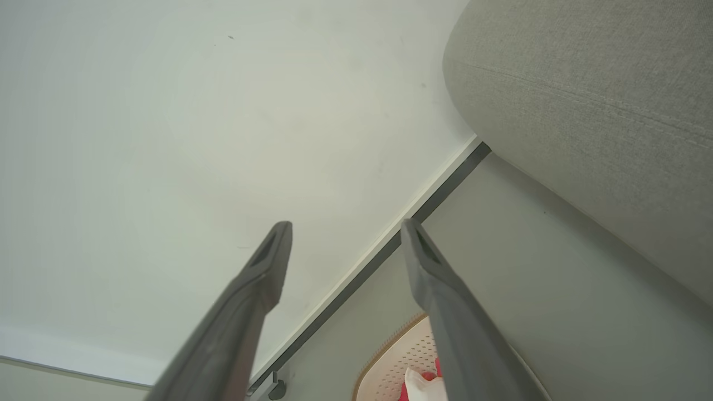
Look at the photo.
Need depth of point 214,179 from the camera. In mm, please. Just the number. 561
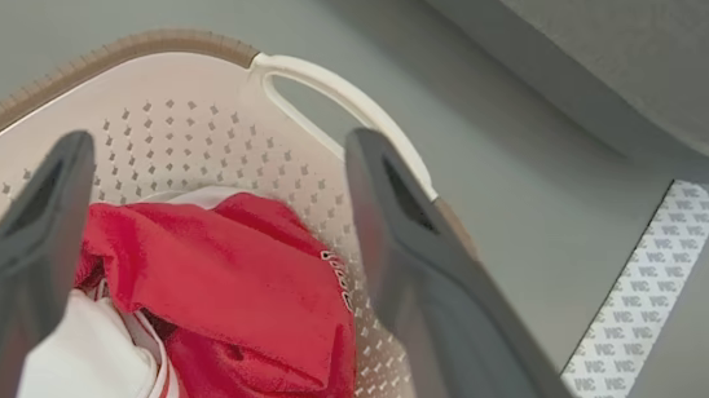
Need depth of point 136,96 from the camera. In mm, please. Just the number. 304
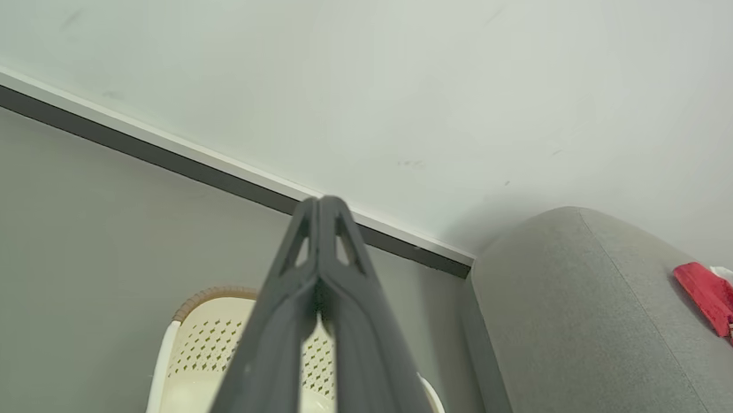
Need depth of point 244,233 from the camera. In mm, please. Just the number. 701
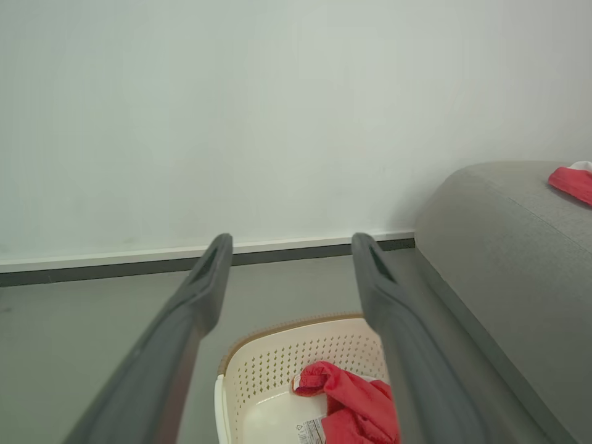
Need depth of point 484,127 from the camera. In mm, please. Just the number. 745
